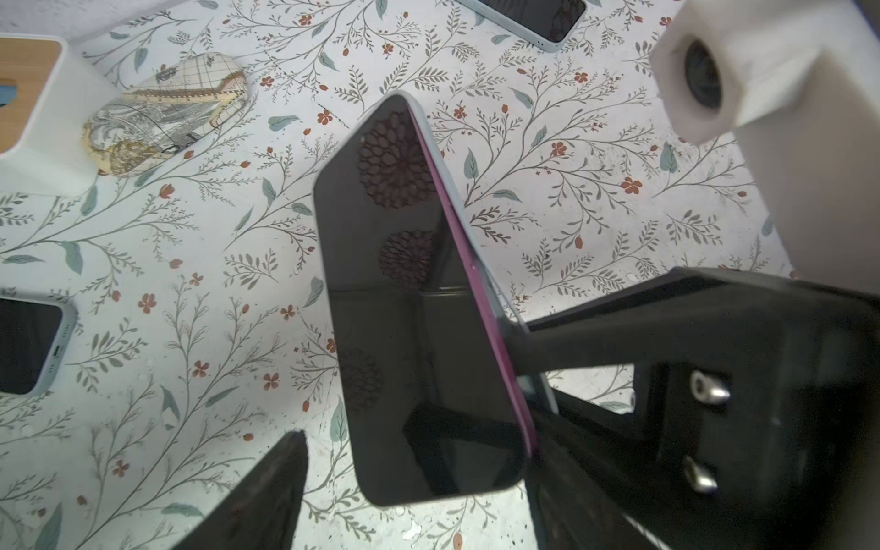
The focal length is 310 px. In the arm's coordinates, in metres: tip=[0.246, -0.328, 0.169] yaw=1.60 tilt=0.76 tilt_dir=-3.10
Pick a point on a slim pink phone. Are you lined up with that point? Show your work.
Slim pink phone: pixel (441, 430)
Going straight down, the gripper lands at: (419, 439)
Error right in the picture: about 0.007 m
Error up in the picture: about 0.004 m
Picture right, in the arm's axes = (cos(yaw), sin(yaw)) = (cos(1.60), sin(1.60)) = (-0.029, 1.000)
Picture up, in the arm's axes = (-sin(yaw), cos(yaw)) = (-1.000, -0.029)
Move = error right * picture right + error up * picture up = 0.007 * (-0.029, 1.000) + 0.004 * (-1.000, -0.029) = (-0.004, 0.007) m
Target = tip + move = (0.246, -0.328) + (-0.004, 0.007) = (0.242, -0.321) m
Distance to move = sqrt((-0.004)^2 + 0.007^2) = 0.008 m
Lined up (within 0.02 m)? 0.008 < 0.02, so yes
